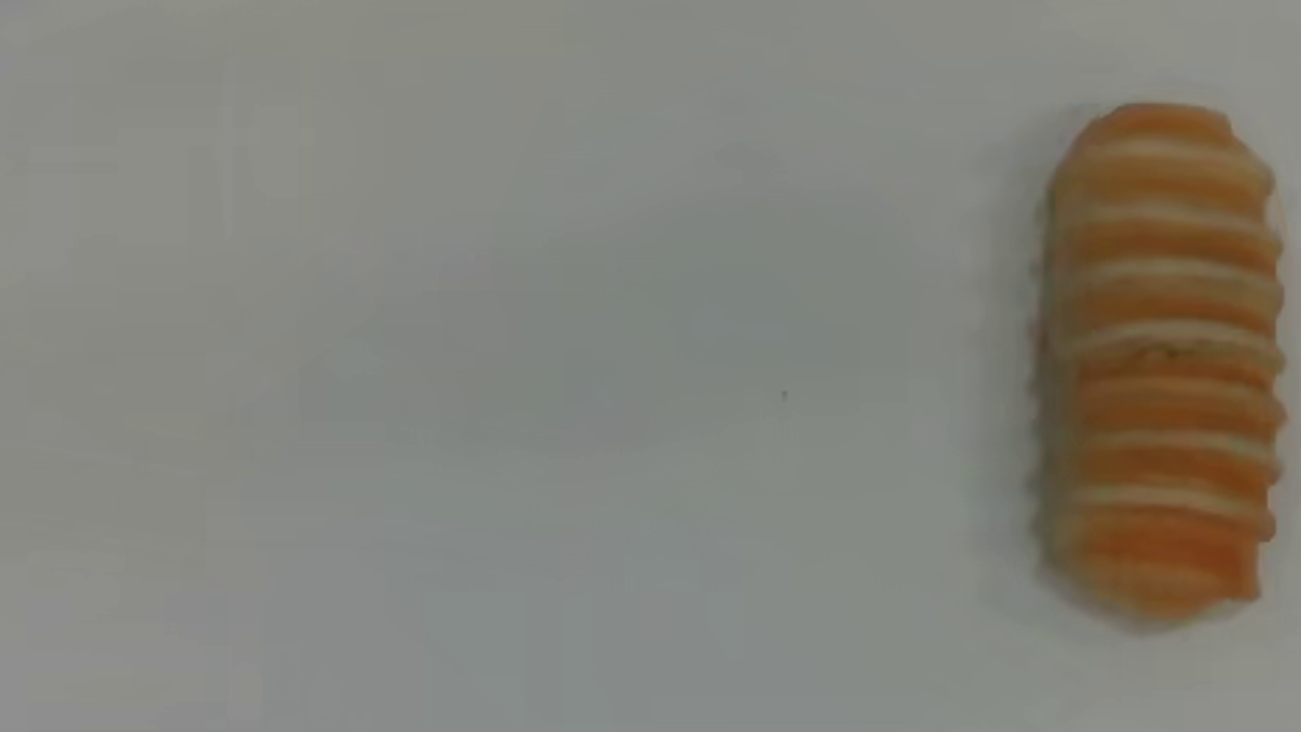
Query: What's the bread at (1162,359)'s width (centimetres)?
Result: 6.5 centimetres
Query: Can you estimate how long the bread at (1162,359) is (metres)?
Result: It's 0.150 metres long.
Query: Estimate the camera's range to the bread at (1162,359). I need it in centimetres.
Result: The bread at (1162,359) sits about 45.9 centimetres away.
